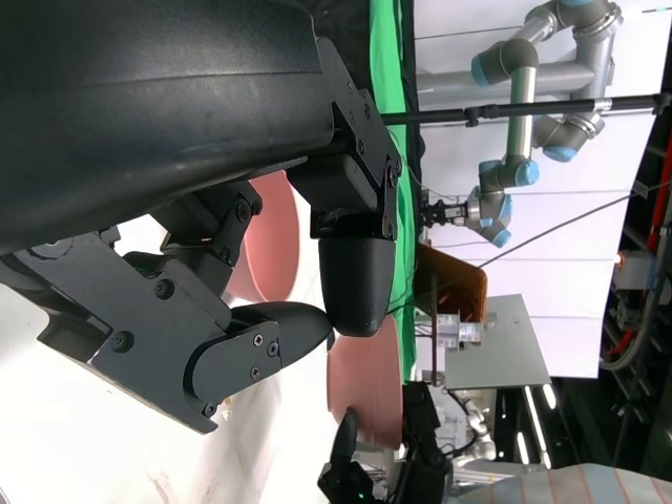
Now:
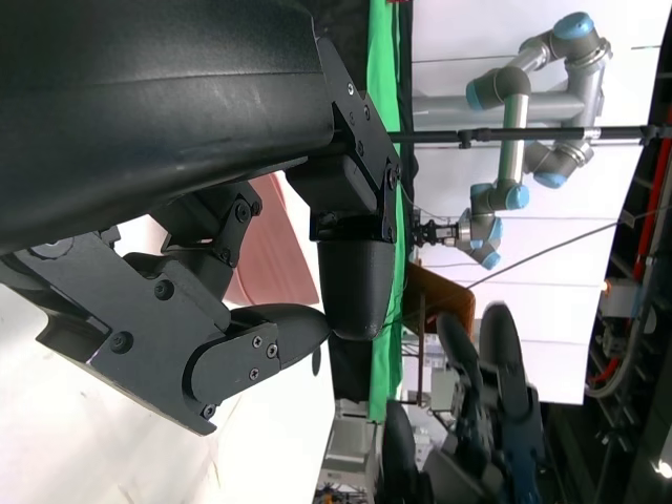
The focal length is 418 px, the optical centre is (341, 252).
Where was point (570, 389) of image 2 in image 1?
[584, 363]
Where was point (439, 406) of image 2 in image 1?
[453, 385]
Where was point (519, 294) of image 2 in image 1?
[530, 271]
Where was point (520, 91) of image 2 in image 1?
[527, 64]
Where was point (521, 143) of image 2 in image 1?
[529, 117]
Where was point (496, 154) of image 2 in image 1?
[504, 130]
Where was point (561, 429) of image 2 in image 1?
[576, 403]
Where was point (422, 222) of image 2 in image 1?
[431, 202]
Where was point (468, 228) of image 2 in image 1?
[478, 206]
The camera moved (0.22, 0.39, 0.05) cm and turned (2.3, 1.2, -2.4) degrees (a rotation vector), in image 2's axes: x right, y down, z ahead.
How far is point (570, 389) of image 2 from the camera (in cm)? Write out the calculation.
In image 1: (584, 363)
Lens distortion: small
Without the rotation = (584, 363) rotated by (-2.3, -1.2, 2.4) degrees = (570, 390)
Parallax in y = 390 − 389 = 1 px, too small to triangulate
Estimated depth ≈ 245.6 cm
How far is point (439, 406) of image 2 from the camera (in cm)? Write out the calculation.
In image 1: (453, 385)
Lens distortion: small
Without the rotation = (453, 385) rotated by (-2.3, -1.2, 2.4) degrees = (439, 407)
Parallax in y = 407 − 406 = 1 px, too small to triangulate
Estimated depth ≈ 150.0 cm
